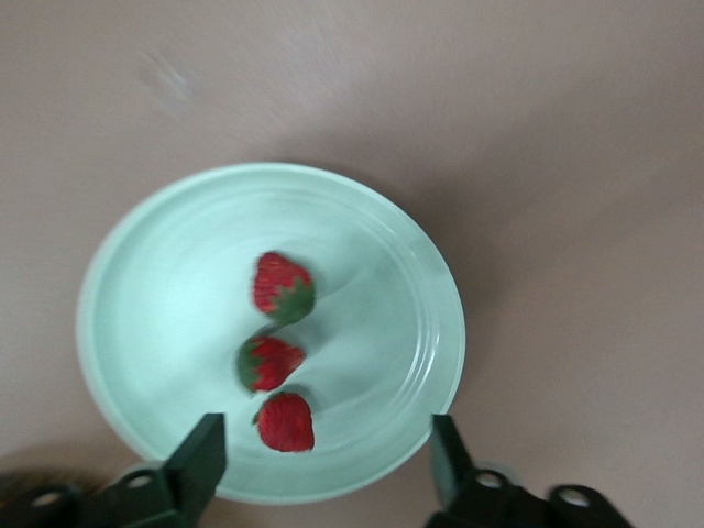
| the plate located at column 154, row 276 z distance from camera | 0.23 m |
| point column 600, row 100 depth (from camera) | 0.22 m |
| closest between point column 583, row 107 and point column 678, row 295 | Point column 583, row 107 |
